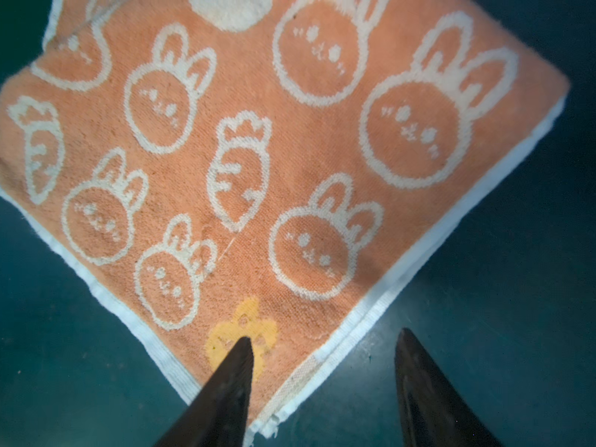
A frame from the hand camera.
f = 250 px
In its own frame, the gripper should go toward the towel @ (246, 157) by 3.5 centimetres left and 5.0 centimetres up.
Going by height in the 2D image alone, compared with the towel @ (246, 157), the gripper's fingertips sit lower.
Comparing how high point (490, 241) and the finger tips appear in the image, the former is higher.
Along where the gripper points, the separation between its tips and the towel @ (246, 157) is 7.1 centimetres.
